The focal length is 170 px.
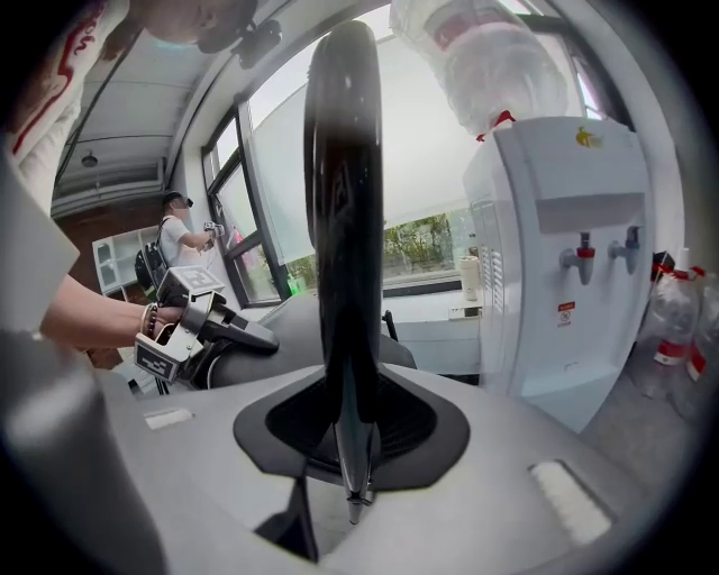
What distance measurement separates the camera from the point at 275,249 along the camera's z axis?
1256 mm

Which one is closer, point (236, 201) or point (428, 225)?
point (428, 225)

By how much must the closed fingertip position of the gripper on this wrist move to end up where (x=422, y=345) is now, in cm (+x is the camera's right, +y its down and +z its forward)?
(26.1, 18.1, 48.3)

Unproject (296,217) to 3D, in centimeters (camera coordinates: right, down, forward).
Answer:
(-41.6, -46.3, 111.4)

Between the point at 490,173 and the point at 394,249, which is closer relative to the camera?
the point at 490,173

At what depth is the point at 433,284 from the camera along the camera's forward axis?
77.2 centimetres

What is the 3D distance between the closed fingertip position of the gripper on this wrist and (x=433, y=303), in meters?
0.649

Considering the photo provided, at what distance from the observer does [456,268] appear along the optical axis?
0.834 metres

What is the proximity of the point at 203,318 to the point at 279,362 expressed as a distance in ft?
0.357

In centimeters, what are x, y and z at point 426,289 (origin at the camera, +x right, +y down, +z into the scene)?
(34.8, 3.0, 79.3)

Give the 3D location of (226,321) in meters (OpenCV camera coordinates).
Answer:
(-0.173, 0.052, 0.194)

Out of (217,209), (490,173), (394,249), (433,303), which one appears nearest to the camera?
(490,173)

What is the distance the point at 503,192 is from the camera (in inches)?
6.04

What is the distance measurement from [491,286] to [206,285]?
1.571 feet

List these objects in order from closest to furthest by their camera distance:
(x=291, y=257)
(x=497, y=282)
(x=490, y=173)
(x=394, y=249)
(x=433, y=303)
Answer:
1. (x=490, y=173)
2. (x=497, y=282)
3. (x=433, y=303)
4. (x=394, y=249)
5. (x=291, y=257)

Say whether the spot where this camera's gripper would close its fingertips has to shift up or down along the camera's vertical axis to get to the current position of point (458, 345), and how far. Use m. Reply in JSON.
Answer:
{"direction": "down", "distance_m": 0.166}

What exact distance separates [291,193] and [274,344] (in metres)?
1.152

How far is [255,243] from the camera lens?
134.2 cm

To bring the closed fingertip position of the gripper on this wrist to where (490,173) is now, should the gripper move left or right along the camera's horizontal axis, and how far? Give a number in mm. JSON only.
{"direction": "right", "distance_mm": 194}

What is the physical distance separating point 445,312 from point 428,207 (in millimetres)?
517

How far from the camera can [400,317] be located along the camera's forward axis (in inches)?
25.90

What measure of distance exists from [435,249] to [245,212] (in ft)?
5.455

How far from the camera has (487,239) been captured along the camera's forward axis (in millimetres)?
261

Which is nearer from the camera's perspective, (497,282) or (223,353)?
(223,353)

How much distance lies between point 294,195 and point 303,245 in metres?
0.352

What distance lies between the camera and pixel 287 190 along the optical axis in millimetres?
1069

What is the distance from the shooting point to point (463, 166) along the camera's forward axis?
0.612 metres
